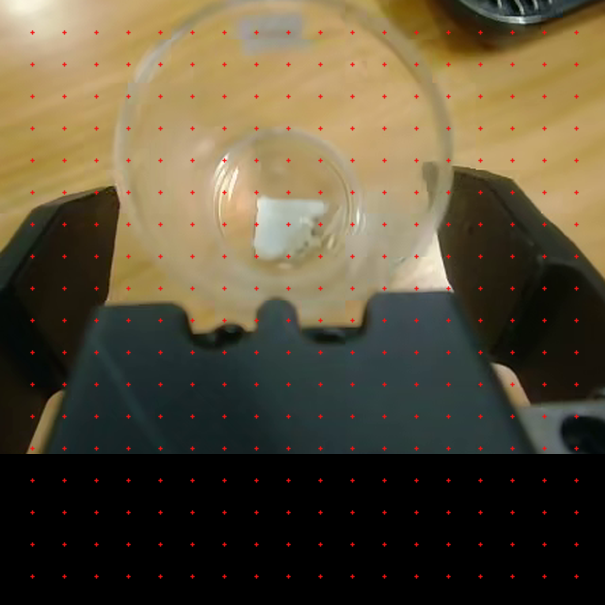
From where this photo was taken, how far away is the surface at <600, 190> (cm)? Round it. 17 cm.
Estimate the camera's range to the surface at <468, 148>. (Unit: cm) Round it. 17 cm.
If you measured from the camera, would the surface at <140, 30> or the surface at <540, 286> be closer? The surface at <540, 286>.
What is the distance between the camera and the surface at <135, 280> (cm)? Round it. 16 cm.
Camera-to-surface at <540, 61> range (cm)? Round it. 18 cm.
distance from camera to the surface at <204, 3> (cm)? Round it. 17 cm.
